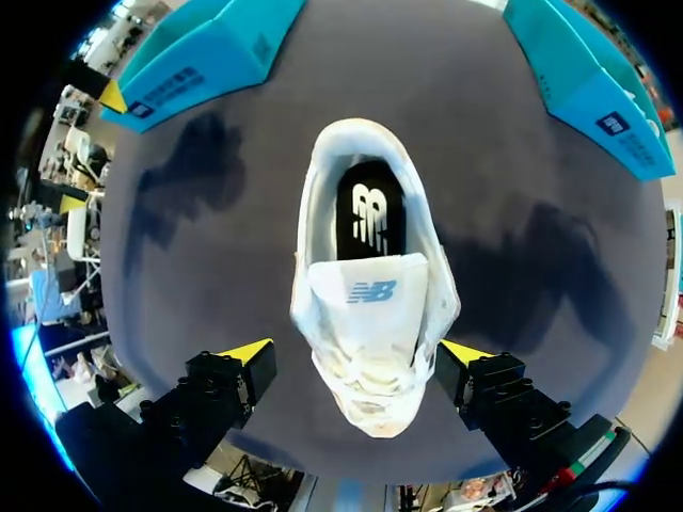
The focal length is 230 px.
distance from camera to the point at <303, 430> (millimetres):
257
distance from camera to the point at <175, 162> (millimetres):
249
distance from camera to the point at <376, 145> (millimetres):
112
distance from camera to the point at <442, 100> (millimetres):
200
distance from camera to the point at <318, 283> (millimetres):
120
